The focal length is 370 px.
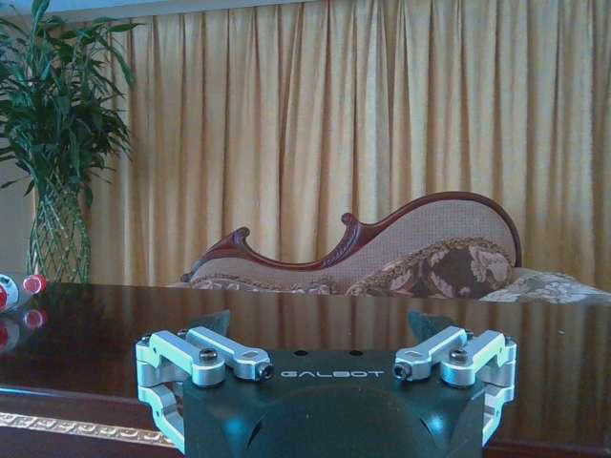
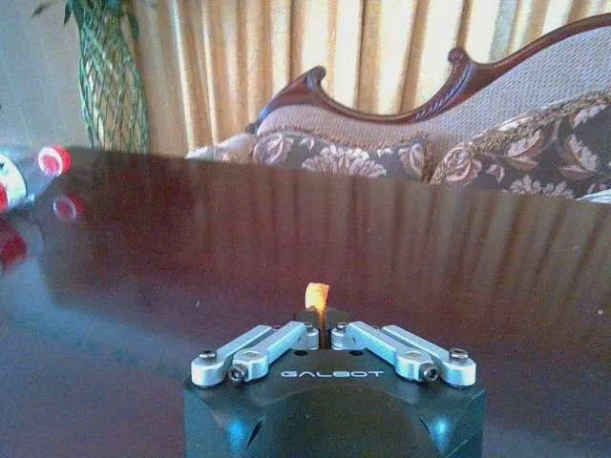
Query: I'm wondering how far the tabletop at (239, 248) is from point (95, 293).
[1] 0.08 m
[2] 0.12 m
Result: [2]
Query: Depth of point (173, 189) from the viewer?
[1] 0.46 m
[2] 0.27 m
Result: [1]
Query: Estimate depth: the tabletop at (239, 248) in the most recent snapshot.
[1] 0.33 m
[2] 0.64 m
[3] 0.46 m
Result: [1]
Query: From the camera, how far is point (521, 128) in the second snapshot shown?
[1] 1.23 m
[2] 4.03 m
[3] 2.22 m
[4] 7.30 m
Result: [1]
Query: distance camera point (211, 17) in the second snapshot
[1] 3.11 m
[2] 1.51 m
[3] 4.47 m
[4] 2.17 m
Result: [4]
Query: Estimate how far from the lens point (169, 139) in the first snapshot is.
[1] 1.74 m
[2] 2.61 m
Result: [2]
